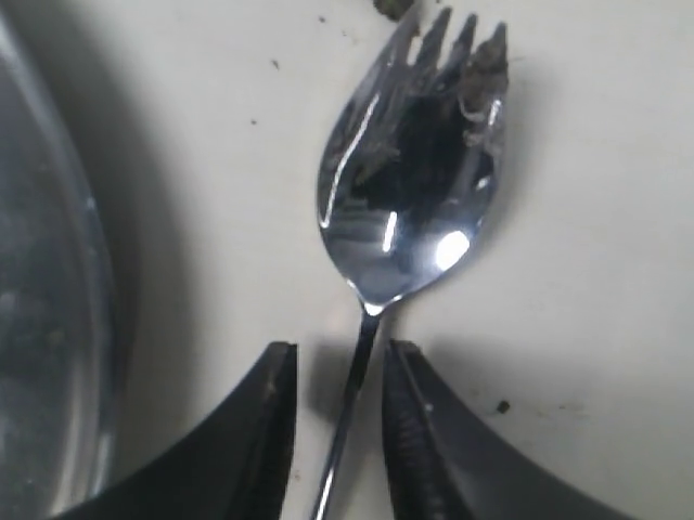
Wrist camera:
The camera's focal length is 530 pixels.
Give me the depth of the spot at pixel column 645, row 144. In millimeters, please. 127
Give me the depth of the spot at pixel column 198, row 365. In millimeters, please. 133
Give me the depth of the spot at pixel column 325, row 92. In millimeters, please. 120
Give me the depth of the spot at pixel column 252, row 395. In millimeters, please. 90
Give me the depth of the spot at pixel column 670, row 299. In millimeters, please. 136
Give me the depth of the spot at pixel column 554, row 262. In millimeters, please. 132
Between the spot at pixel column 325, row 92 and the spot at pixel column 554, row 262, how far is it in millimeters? 69
